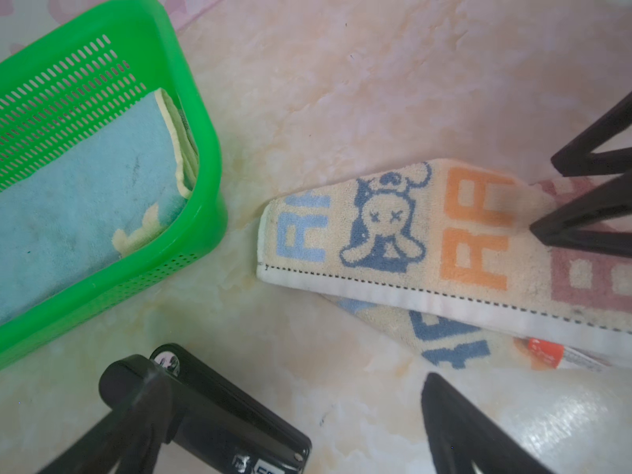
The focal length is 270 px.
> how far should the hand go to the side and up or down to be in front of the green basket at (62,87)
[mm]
left: 243 millimeters, then up: 94 millimeters
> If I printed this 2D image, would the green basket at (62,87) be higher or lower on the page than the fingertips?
higher
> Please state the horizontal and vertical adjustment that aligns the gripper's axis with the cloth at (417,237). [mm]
right: 89 millimeters, then up: 4 millimeters
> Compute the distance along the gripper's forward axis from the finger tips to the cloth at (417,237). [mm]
roughly 103 millimeters
